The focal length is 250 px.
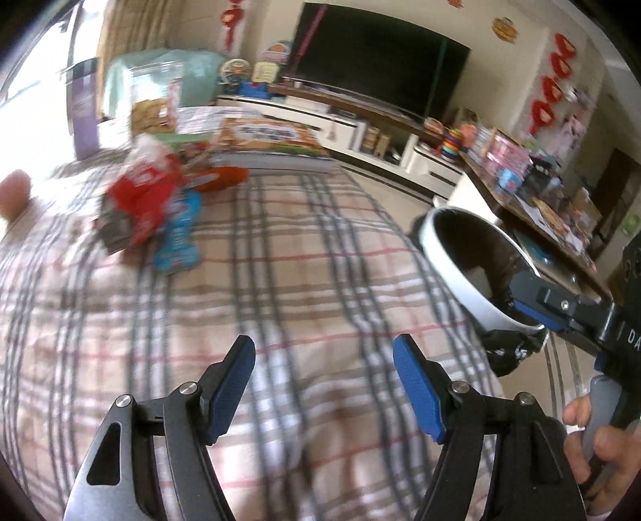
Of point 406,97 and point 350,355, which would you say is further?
point 406,97

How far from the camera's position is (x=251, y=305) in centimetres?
16.4

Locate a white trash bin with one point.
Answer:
(461, 269)

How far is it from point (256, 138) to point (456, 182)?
1.507 metres

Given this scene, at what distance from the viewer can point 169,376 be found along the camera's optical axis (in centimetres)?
11.8

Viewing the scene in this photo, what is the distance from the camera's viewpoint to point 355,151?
149.7 centimetres

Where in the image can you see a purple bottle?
[84, 108]

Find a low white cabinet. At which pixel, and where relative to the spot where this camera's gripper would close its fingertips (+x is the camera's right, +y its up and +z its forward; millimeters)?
(361, 132), offset (242, 971, 1274)

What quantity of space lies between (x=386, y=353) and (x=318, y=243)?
0.108 m

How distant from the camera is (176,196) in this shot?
7.14 inches

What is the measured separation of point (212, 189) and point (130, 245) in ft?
0.353

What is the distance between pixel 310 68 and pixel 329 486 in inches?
76.69

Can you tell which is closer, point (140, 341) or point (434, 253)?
point (140, 341)

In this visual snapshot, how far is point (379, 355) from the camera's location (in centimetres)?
16.1

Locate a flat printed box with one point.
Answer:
(269, 140)

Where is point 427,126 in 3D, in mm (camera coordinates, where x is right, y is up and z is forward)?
(668, 975, 1285)

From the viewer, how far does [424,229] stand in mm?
253

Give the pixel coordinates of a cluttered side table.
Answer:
[553, 200]

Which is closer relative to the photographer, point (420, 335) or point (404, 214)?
point (420, 335)

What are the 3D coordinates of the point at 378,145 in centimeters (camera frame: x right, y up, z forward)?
(36.6, 88.6, 147.4)

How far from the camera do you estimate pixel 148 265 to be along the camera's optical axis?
0.159 metres

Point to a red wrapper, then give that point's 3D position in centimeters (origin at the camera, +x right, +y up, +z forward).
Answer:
(140, 200), at (-13.8, 5.7, 14.2)

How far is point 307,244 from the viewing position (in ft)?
0.693
